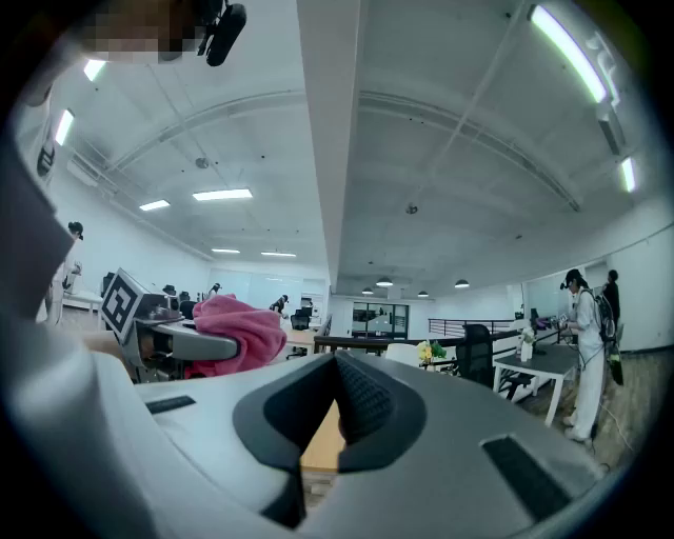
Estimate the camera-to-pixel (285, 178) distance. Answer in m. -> 2.72 metres.
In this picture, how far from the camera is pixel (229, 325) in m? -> 0.17 metres.
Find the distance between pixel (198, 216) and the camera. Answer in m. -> 3.77 metres.
